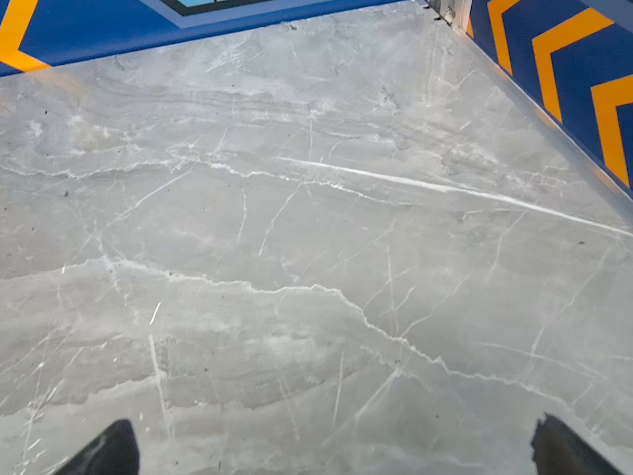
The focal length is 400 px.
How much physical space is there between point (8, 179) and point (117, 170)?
0.265 ft

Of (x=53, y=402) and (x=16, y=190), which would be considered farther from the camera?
(x=16, y=190)

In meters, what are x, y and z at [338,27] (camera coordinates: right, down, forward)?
(0.023, -0.203, 0.398)

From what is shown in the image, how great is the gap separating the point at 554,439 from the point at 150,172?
280 mm

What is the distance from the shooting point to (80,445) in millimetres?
189

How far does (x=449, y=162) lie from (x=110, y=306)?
0.23m

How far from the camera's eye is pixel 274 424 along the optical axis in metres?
0.18

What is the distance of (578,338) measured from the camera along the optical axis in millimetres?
192

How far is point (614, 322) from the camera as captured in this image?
7.64 inches

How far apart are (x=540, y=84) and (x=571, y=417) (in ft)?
1.00

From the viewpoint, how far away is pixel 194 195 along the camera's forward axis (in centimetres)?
27.4

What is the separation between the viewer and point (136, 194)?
280mm

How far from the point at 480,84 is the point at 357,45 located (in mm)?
124

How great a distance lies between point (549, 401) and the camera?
0.583 ft

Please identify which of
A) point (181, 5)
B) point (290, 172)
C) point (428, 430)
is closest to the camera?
point (428, 430)

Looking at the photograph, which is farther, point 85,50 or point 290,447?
point 85,50

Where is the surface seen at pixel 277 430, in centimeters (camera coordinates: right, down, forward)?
(-1.7, 7.9, 18.4)

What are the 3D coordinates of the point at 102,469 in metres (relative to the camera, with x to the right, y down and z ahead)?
(-0.043, 0.043, 0.086)

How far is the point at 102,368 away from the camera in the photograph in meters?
0.21

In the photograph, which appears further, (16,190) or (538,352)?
(16,190)

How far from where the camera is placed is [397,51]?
36.2 cm

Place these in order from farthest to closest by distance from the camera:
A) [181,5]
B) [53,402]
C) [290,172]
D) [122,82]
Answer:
[181,5] → [122,82] → [290,172] → [53,402]

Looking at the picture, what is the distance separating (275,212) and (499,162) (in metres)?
0.16
